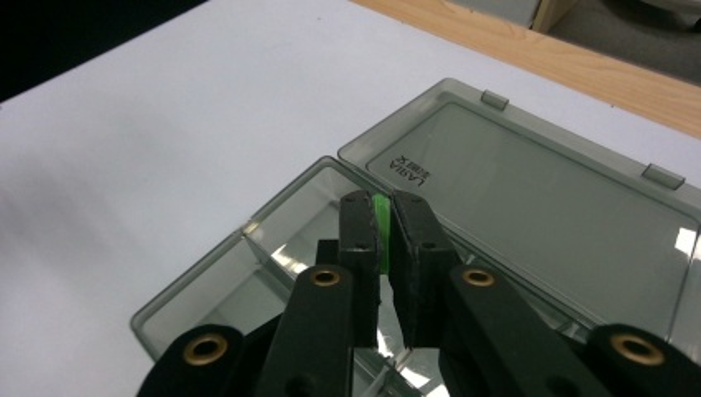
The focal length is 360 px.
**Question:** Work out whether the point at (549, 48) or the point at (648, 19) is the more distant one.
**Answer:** The point at (648, 19).

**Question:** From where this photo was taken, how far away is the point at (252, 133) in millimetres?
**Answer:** 280 millimetres.

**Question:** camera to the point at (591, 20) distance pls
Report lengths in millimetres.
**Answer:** 1410 millimetres.

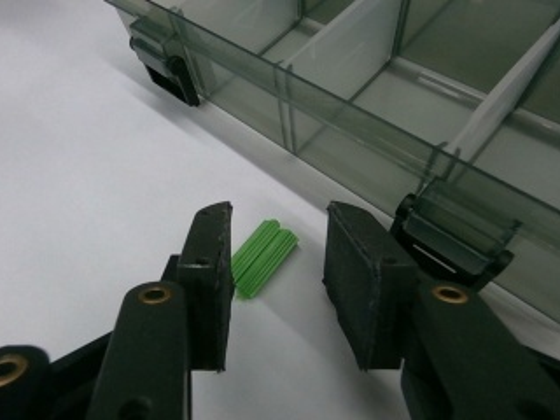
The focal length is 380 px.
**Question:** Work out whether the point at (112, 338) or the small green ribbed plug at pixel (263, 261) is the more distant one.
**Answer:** The small green ribbed plug at pixel (263, 261).

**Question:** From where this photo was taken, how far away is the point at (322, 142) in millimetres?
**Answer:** 116 millimetres.

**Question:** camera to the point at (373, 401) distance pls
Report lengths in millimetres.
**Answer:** 100 millimetres.

